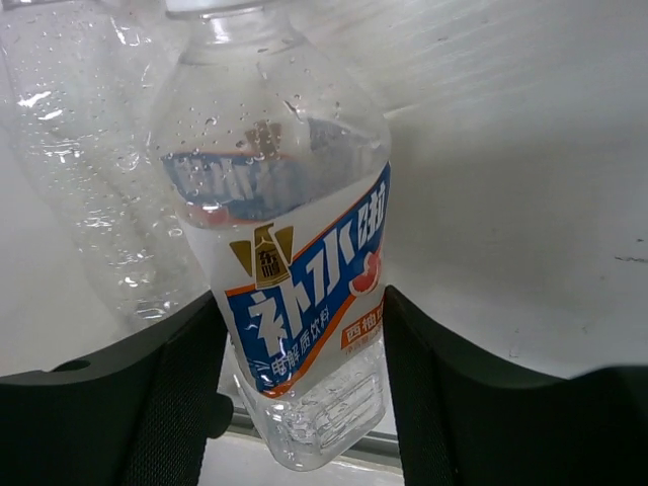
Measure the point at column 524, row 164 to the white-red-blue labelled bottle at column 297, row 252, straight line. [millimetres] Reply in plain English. The segment joining the point at column 524, row 164 and the white-red-blue labelled bottle at column 297, row 252 has a length of 80mm.
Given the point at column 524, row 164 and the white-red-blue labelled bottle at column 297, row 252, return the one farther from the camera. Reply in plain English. Comparing how far the point at column 524, row 164 and the white-red-blue labelled bottle at column 297, row 252 are from the camera, the farther is the point at column 524, row 164.
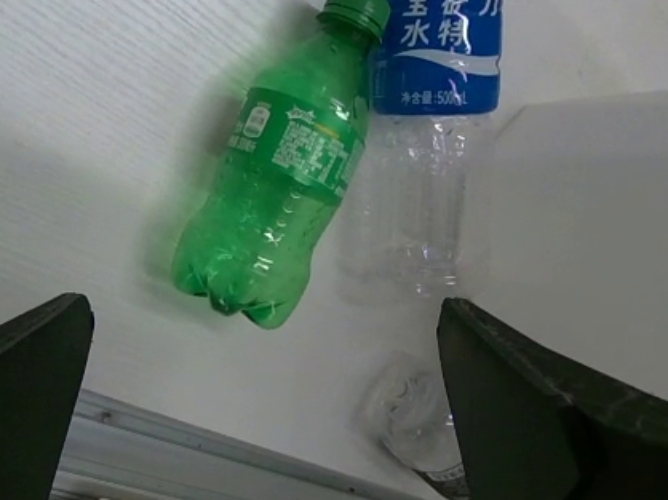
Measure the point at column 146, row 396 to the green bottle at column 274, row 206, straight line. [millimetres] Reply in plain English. The segment joining the point at column 146, row 396 and the green bottle at column 274, row 206 has a length of 124mm.
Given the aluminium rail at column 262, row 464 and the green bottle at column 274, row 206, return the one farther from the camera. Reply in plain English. Comparing how far the aluminium rail at column 262, row 464 and the green bottle at column 274, row 206 are from the camera, the farther is the aluminium rail.
